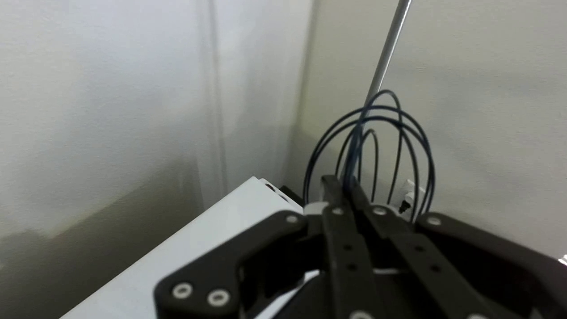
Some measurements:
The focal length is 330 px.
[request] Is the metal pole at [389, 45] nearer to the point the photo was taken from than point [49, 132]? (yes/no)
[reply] yes
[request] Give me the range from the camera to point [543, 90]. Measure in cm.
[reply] 60.9 cm
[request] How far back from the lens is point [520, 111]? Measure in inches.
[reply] 25.6 in
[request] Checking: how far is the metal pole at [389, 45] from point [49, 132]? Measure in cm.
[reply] 53.1 cm
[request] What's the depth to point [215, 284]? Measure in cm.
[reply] 8.7 cm
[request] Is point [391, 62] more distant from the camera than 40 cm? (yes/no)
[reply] yes
